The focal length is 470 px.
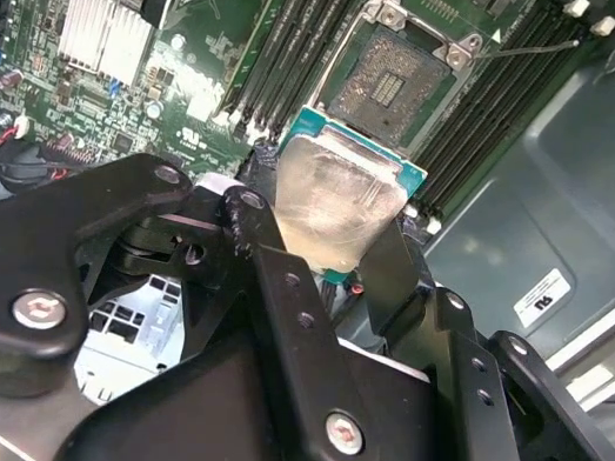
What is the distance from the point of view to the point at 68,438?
0.055 m

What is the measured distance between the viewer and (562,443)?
3.62 inches

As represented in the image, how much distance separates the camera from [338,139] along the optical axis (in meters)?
0.137

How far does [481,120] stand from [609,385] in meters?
0.293

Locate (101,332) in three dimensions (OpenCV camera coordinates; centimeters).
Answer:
(-13.3, 6.6, 29.8)

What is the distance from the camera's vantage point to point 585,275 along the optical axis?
214mm

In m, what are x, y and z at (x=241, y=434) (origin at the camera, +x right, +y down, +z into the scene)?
(-0.009, 0.027, 0.062)

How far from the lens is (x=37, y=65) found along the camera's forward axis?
0.902ft

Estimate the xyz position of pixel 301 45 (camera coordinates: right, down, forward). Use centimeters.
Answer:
(-0.3, -10.5, 26.6)

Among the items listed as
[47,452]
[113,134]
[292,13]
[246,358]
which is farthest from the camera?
[113,134]

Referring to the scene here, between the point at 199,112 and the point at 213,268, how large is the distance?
0.207 meters

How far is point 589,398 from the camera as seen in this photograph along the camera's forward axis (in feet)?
1.422

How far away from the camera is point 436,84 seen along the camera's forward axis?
0.910 feet

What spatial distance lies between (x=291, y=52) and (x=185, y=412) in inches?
9.59

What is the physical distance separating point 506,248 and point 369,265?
15.0 centimetres

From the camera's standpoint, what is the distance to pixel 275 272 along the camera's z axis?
87mm

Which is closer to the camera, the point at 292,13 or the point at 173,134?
the point at 292,13

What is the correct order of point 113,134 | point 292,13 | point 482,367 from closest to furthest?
point 482,367 < point 292,13 < point 113,134

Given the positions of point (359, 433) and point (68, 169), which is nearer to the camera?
point (359, 433)

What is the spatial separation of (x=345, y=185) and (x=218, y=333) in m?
0.066

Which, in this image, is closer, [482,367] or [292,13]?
[482,367]

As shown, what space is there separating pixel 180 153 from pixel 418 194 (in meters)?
0.161

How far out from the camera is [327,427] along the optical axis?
0.062 metres
